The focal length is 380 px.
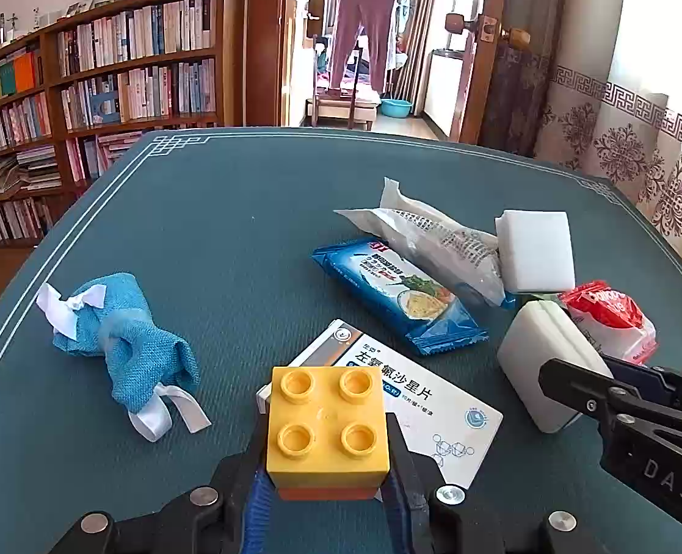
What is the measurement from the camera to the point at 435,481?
80mm

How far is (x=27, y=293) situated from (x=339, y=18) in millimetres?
2723

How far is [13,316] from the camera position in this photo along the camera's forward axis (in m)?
0.199

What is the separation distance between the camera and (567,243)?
8.10 inches

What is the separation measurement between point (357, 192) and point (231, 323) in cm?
19.7

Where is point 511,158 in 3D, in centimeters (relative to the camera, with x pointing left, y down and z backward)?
(-25.9, -18.8, -51.7)

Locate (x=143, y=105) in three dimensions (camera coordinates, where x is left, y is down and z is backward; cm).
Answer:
(74.2, -68.6, -120.3)

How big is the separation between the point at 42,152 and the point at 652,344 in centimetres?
196.2

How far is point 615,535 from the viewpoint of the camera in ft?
0.402

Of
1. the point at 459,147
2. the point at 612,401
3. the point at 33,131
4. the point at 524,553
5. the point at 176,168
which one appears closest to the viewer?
the point at 524,553

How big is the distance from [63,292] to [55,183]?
64.09 inches

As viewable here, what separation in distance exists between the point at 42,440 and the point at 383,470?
0.591 feet

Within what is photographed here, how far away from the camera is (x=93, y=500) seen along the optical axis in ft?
0.399

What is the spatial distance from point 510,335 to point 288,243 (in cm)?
17.1

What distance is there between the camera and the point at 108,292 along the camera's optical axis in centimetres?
17.5

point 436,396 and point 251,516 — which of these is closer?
point 251,516

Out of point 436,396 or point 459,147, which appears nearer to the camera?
point 436,396

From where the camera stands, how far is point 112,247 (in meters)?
0.268

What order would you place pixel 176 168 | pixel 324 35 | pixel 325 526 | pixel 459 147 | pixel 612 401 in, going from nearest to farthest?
pixel 612 401, pixel 325 526, pixel 176 168, pixel 459 147, pixel 324 35

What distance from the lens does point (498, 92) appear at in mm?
908

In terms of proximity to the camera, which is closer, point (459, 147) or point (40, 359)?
point (40, 359)

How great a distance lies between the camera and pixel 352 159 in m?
0.425

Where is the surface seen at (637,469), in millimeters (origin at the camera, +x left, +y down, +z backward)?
(-86, 51, -72)
